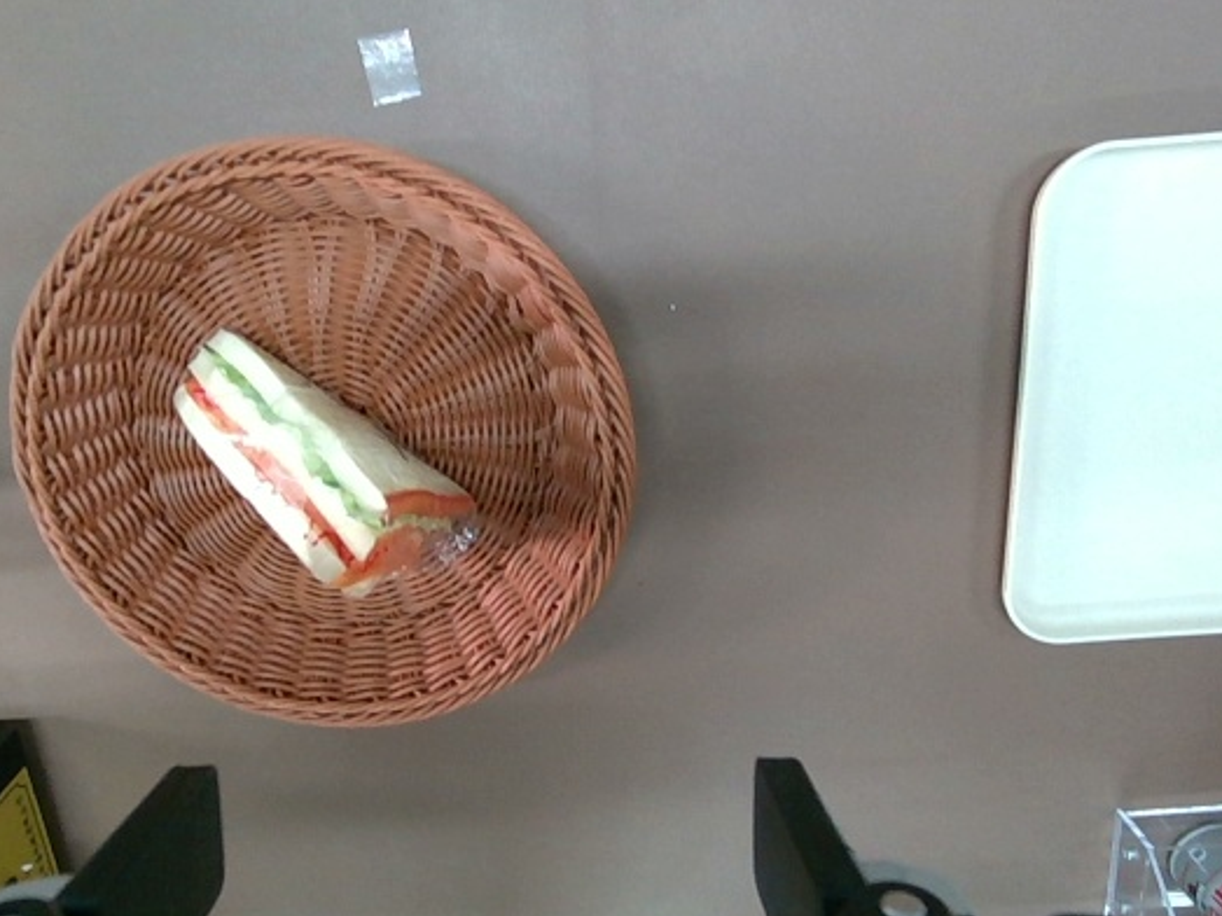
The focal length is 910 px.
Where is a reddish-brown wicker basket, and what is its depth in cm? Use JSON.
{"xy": [122, 290], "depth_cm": 43.1}
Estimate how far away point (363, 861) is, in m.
0.576
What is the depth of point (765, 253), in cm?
44.7
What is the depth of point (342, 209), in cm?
43.1
